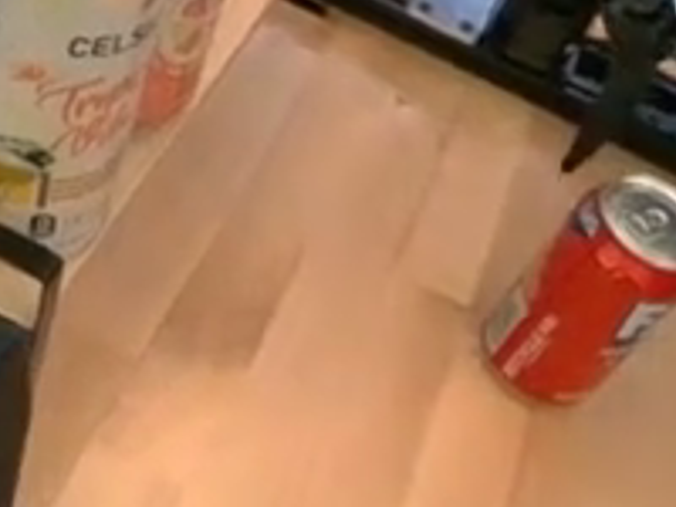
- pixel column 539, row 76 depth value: 723 mm
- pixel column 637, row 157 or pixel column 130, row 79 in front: pixel column 130, row 79
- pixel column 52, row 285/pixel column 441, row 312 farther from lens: pixel column 441, row 312
